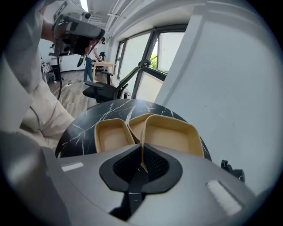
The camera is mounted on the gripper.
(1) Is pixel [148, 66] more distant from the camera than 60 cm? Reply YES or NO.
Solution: YES
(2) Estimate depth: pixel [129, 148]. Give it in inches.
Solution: Roughly 3 in.
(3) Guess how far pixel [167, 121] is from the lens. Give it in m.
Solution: That's 0.16 m.
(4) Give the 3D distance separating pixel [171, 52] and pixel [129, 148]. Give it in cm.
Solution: Just about 145 cm.
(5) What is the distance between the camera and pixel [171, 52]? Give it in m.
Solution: That's 0.89 m.
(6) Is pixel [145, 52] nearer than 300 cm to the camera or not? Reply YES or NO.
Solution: YES
